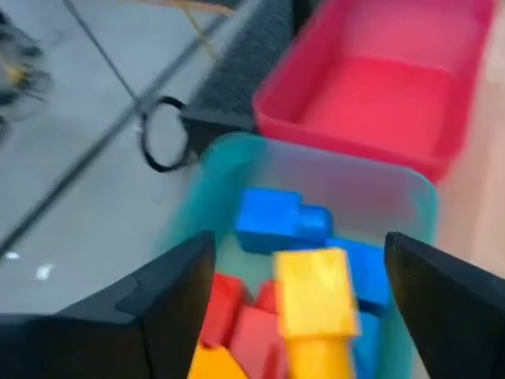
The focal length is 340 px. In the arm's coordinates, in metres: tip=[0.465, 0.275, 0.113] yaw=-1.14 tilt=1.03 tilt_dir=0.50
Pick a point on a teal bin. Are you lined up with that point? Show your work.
Teal bin: at (237, 174)
Going straight down, the gripper lands at: (311, 344)
Offset right in the image ≈ -0.039 m
Offset up in the image ≈ 0.090 m
Image right, in the arm's axes = (cos(yaw), sin(yaw)) = (cos(-1.14), sin(-1.14)) = (0.418, -0.909)
Image up, in the arm's axes = (-sin(yaw), cos(yaw)) = (0.909, 0.418)
Move = offset right × image right + offset up × image up = -0.039 × (0.418, -0.909) + 0.090 × (0.909, 0.418) = (0.066, 0.073) m
Goal = tip + move = (0.465, 0.275) + (0.066, 0.073) = (0.531, 0.348) m
Length of the move = √(0.066² + 0.073²) = 0.098 m
Lined up (within 0.02 m)? 0.098 ≥ 0.02, so no
